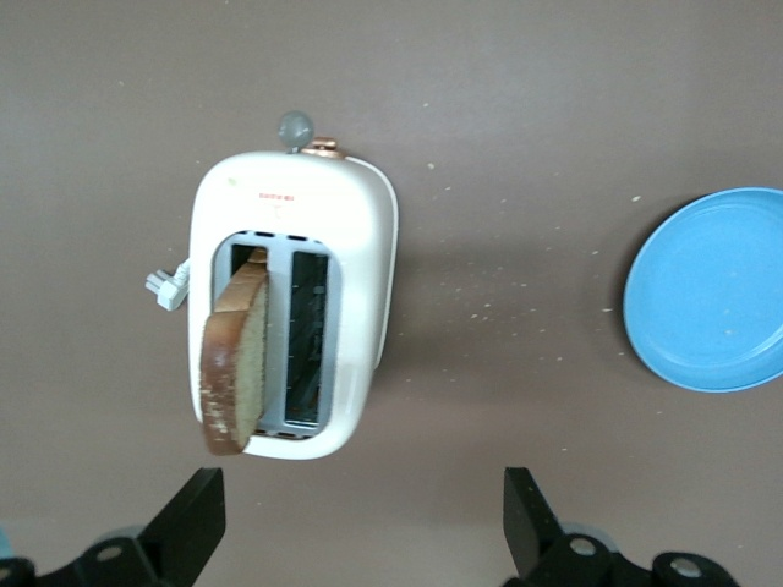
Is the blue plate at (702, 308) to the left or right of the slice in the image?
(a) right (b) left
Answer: a
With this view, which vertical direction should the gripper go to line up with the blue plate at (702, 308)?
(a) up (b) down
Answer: a
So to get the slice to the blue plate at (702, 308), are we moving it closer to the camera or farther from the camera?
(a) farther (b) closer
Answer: a
